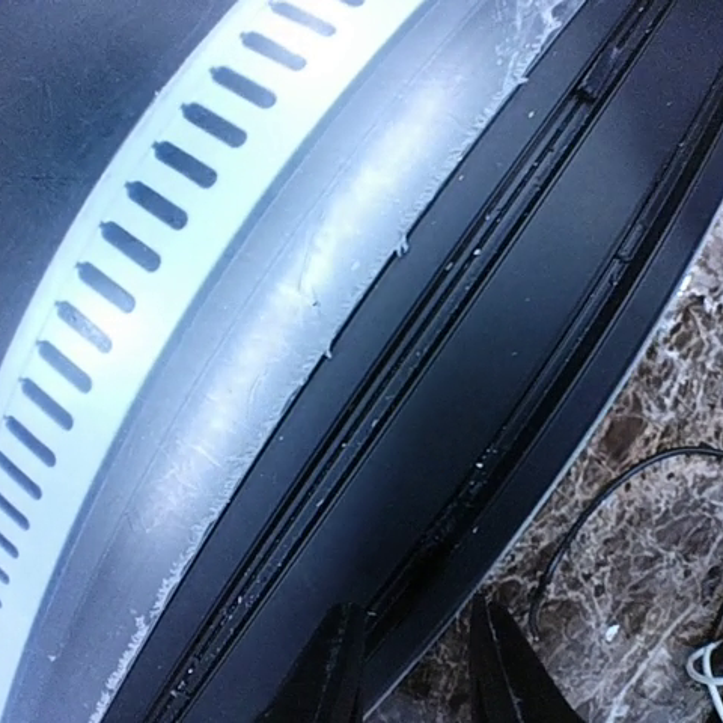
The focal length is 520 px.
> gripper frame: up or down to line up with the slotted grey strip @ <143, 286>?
Up
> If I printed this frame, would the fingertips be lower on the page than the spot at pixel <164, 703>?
No
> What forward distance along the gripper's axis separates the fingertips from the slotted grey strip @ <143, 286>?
Approximately 4 cm
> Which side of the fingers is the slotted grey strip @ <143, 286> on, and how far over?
Left 6 cm
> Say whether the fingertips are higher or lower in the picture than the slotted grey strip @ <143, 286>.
Lower
